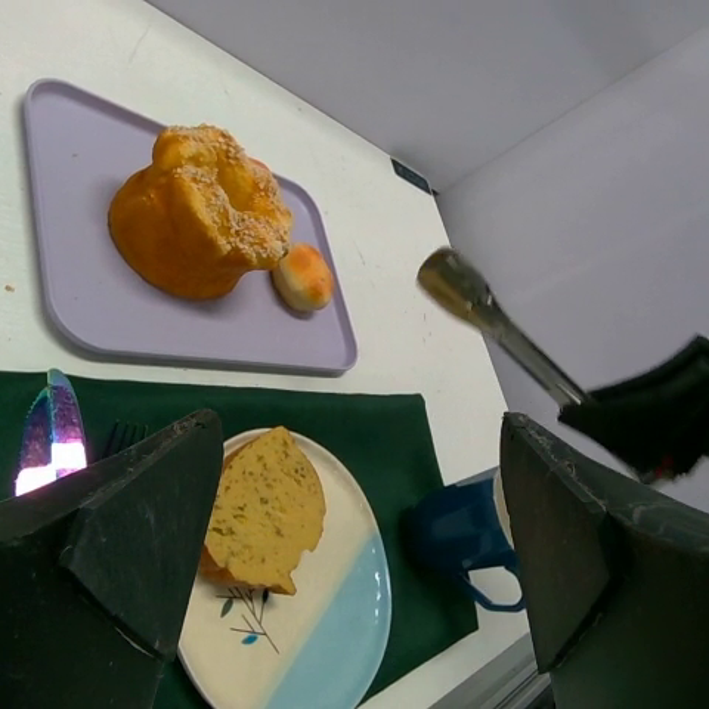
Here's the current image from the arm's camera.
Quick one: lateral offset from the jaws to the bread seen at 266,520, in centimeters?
left by 7.0 centimeters
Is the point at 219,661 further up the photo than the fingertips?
no
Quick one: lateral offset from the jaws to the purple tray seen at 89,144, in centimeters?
left by 21.9 centimeters
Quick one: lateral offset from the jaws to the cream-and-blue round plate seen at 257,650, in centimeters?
left by 7.3 centimeters
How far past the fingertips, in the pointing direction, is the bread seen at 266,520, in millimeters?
79 millimeters
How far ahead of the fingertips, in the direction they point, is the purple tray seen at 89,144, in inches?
12.8 inches
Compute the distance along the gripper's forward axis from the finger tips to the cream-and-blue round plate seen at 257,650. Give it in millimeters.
8 millimeters
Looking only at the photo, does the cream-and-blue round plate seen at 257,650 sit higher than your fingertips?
no
